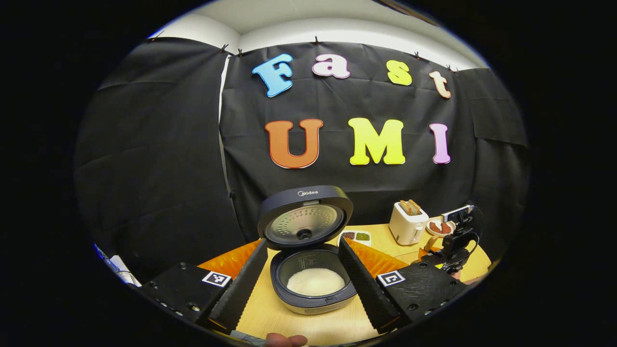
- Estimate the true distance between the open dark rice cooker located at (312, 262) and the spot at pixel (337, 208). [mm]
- 234 millimeters
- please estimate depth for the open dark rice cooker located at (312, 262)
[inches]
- 15.6 inches
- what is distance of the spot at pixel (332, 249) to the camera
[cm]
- 39.4 centimeters
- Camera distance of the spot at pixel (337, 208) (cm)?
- 32.6 centimeters
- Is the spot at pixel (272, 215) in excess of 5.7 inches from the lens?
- yes
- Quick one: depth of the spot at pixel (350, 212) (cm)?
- 33.2 centimeters
